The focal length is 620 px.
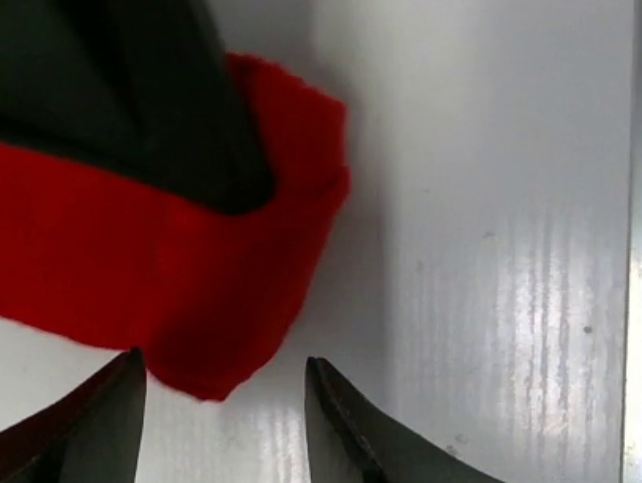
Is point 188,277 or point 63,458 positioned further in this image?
point 188,277

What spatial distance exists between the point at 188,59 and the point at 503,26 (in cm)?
8.9

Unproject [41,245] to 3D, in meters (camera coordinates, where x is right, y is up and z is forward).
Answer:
(-0.087, -0.001, 0.185)

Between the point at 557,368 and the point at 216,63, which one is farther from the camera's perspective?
the point at 557,368

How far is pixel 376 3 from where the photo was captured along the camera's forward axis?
0.177 metres

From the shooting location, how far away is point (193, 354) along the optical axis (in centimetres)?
16.5

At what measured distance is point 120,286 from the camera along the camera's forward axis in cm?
18.4

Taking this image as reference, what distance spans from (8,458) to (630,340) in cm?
15.7

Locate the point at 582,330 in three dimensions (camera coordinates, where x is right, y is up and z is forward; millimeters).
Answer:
(70, -25, 174)

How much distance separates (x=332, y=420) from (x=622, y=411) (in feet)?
0.355

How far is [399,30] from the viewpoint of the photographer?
177 mm

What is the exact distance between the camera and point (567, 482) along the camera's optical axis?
6.94 inches

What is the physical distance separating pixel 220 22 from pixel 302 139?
52 mm

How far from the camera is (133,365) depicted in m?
0.127

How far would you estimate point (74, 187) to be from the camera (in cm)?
18.3

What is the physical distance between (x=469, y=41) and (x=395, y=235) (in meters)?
0.055

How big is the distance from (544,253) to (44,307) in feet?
0.487

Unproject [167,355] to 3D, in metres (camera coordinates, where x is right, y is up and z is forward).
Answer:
(-0.042, -0.032, 0.166)

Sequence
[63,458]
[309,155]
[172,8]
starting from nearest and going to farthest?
1. [63,458]
2. [172,8]
3. [309,155]

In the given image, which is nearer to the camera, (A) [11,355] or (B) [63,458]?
(B) [63,458]

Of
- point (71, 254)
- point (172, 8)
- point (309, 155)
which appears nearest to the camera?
point (172, 8)

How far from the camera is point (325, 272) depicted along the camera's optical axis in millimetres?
182

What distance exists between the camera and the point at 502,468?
0.178 metres
